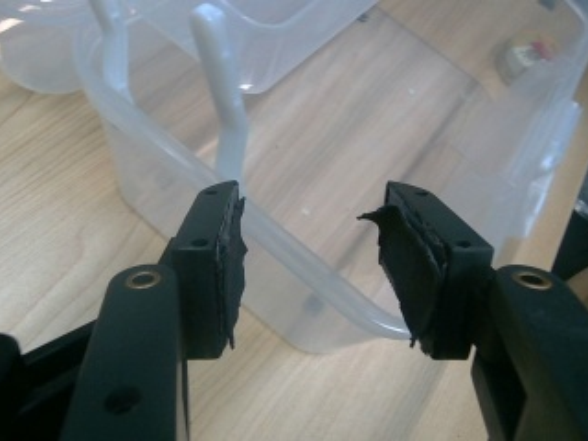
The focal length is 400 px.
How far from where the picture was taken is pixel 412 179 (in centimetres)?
30.5

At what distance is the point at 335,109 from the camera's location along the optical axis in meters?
0.313

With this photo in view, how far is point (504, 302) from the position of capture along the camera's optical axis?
0.227 feet

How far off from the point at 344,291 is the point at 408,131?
0.736 ft

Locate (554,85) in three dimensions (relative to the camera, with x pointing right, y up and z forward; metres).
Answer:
(0.161, 0.084, 0.251)

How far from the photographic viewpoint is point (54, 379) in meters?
0.066

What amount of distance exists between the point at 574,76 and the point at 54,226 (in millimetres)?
318

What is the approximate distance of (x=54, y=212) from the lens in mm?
222

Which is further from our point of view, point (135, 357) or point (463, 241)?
point (463, 241)

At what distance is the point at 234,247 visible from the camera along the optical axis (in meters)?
0.098

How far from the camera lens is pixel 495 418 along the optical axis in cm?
6.9

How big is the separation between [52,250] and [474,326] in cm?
21.4

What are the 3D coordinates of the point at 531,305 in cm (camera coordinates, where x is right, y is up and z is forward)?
(3.9, -1.4, 6.7)

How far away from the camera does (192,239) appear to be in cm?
8.2

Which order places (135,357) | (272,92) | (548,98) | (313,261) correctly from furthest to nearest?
(272,92) > (548,98) > (313,261) > (135,357)

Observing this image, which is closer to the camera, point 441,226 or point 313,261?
point 441,226

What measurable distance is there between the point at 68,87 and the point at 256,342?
203 mm

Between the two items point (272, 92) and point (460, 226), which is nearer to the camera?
point (460, 226)

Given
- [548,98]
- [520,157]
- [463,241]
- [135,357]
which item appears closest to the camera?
[135,357]

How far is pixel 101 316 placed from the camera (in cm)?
6.4

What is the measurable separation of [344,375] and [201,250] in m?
0.178

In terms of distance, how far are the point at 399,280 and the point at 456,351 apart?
0.021 metres

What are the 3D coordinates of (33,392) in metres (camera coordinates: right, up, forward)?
(-0.042, -0.028, 0.063)
